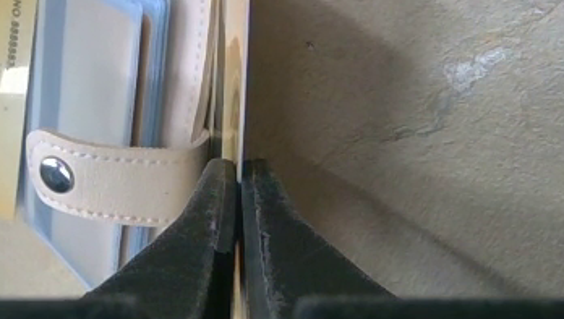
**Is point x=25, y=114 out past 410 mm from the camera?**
no

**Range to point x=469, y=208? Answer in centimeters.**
It's about 14.1 cm away.

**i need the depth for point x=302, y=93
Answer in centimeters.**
About 16.0 cm.

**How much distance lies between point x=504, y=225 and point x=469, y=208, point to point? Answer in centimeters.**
Around 0.7 cm.

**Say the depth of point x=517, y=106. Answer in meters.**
It's roughly 0.129 m from the lens.

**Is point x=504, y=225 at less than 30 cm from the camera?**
yes

